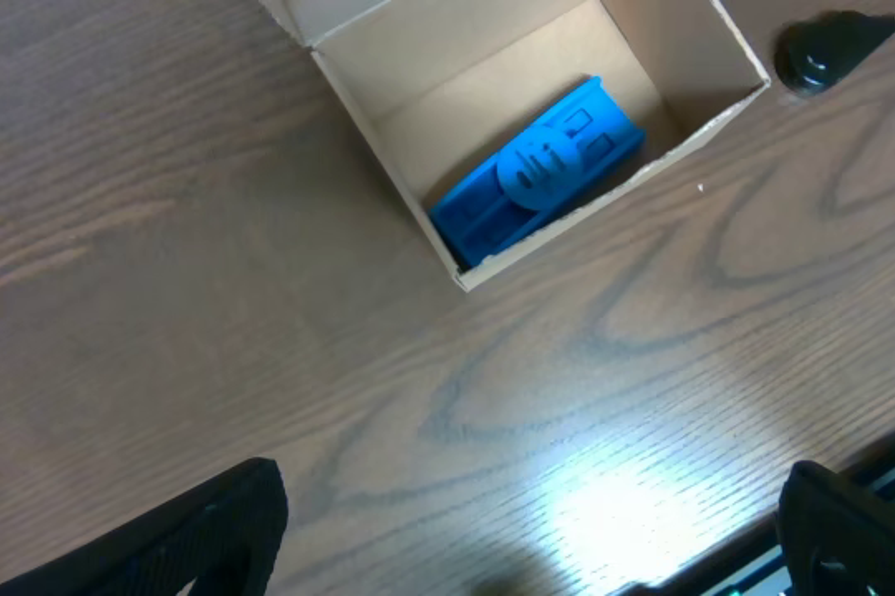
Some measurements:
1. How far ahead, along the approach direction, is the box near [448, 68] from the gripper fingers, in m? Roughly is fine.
about 0.32 meters
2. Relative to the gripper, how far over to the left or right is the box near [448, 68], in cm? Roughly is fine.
5 centimeters left
